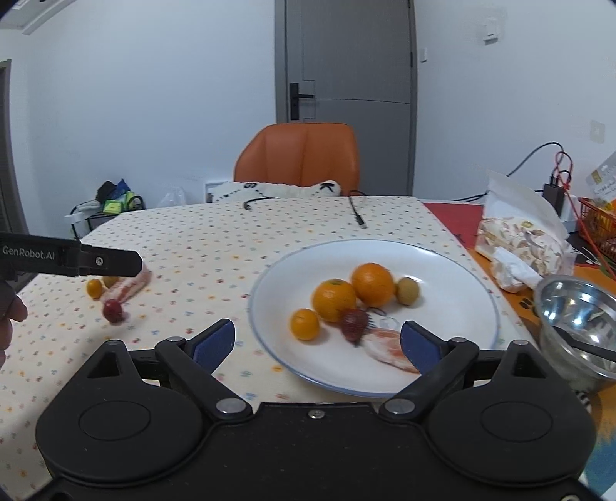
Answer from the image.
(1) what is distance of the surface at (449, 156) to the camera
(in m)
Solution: Approximately 1.30 meters
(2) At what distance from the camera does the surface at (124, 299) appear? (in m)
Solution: Approximately 0.28 meters
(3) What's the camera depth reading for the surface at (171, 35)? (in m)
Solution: Approximately 1.29 meters
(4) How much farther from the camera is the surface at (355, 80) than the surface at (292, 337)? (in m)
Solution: Approximately 1.30 meters
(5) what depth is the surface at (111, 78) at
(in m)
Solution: Approximately 1.36 meters
